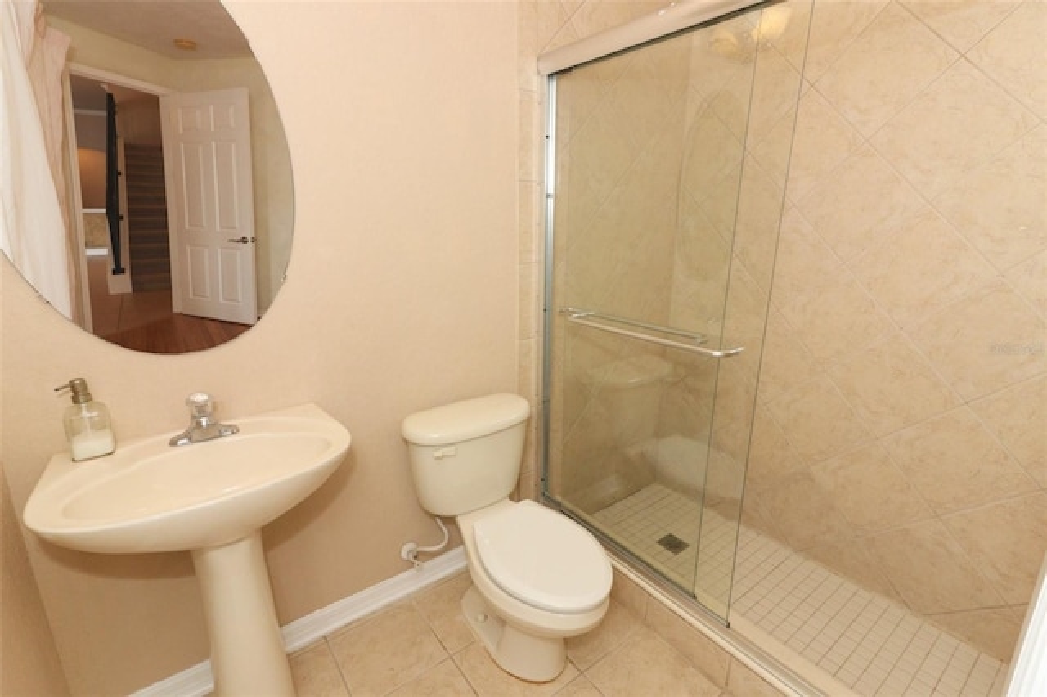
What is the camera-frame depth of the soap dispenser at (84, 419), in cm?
111.6
